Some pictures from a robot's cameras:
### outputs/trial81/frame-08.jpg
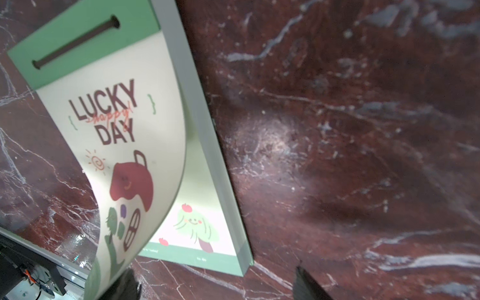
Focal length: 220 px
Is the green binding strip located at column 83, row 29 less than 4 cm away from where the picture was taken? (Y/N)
N.
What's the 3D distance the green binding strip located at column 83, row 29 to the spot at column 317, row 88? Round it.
Approx. 9 cm.
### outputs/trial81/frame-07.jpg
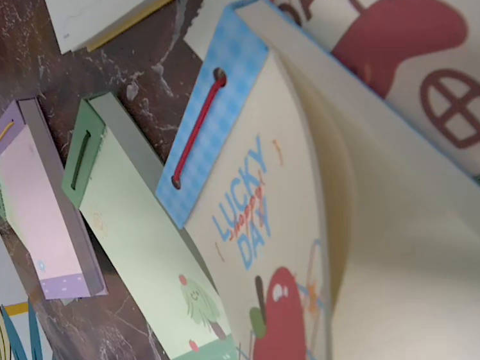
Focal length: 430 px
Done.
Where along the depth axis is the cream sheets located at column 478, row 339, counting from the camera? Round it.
Approx. 12 cm.
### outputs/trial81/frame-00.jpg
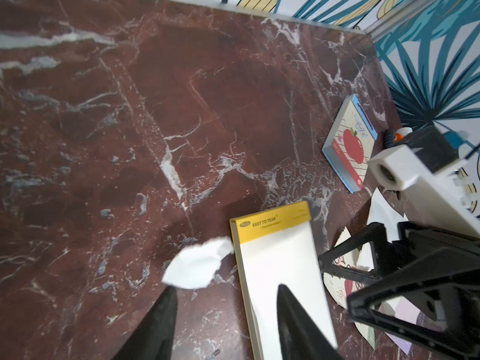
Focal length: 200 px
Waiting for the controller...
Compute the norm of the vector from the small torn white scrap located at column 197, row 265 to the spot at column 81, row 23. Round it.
Approx. 20 cm.
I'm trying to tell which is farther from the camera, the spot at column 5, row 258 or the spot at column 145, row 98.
The spot at column 145, row 98.
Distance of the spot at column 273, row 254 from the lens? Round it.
Approx. 20 cm.
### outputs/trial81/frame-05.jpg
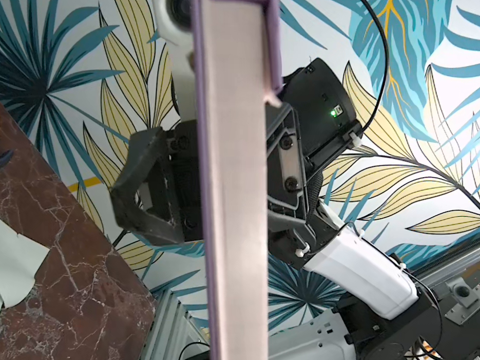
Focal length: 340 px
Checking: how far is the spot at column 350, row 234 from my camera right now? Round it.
Approx. 35 cm.
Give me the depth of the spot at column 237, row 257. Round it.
Approx. 7 cm.
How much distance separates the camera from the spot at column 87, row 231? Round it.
Approx. 65 cm.
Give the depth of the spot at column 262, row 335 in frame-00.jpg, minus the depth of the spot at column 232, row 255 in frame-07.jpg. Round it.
3 cm.
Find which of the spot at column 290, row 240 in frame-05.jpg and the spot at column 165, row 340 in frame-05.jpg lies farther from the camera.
The spot at column 165, row 340 in frame-05.jpg.
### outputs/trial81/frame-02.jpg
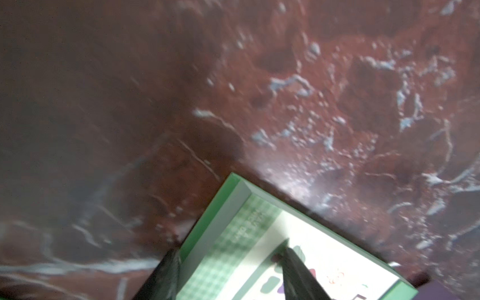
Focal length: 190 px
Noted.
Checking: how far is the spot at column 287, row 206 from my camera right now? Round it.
Approx. 10 cm.
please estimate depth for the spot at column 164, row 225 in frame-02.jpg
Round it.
Approx. 9 cm.
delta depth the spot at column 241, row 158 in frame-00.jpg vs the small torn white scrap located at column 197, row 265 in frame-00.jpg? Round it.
Approx. 5 cm.
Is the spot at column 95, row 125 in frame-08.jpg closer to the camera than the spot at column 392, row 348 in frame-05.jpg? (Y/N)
Y.
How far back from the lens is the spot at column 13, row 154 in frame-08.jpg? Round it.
Approx. 18 cm.
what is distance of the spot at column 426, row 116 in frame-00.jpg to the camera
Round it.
Approx. 59 cm.
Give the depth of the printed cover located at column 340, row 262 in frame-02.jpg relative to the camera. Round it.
Approx. 11 cm.
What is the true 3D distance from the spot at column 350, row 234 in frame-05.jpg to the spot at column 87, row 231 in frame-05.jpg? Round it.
Approx. 51 cm.
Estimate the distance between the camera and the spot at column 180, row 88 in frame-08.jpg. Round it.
Approx. 8 cm.
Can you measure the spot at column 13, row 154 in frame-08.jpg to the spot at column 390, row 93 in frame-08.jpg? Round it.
Approx. 28 cm.
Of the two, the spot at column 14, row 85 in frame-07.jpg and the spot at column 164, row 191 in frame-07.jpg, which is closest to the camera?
The spot at column 164, row 191 in frame-07.jpg.
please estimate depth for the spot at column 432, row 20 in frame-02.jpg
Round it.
Approx. 9 cm.
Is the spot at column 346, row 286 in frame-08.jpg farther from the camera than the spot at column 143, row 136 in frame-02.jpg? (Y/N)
Y.
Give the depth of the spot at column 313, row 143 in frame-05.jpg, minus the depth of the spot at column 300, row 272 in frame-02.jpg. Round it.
21 cm.
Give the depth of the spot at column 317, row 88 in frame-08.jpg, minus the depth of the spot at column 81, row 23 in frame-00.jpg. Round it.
-6 cm.
